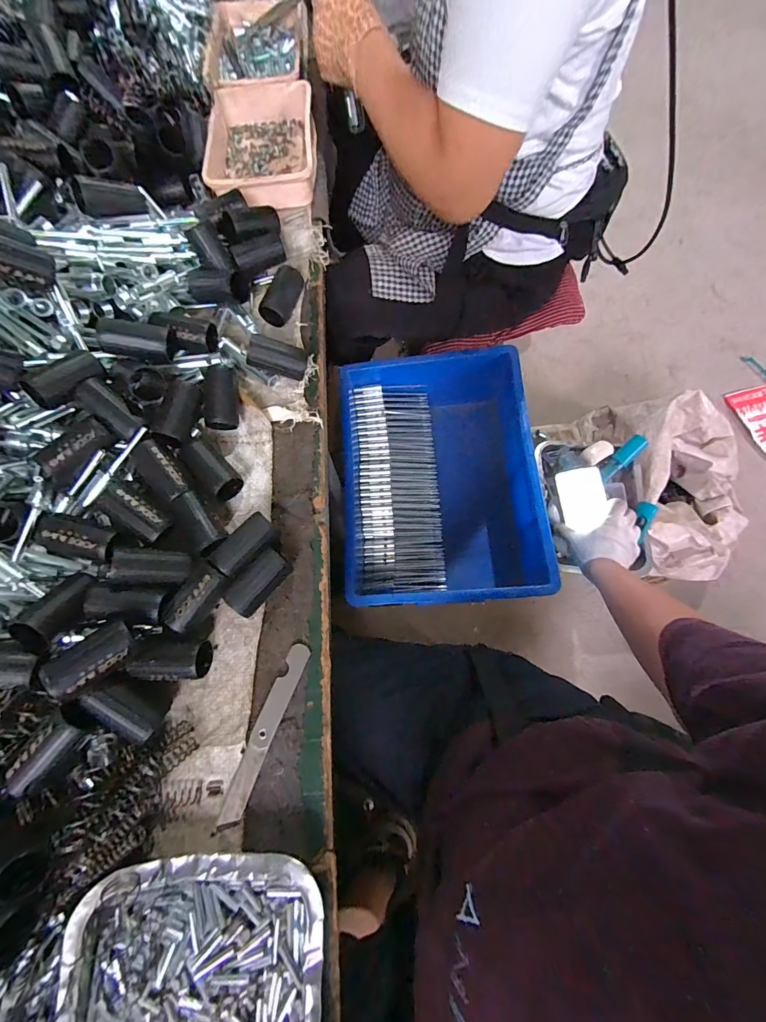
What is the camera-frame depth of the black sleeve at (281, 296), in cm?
44.4
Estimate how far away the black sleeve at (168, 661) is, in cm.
33.7
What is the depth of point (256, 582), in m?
0.344
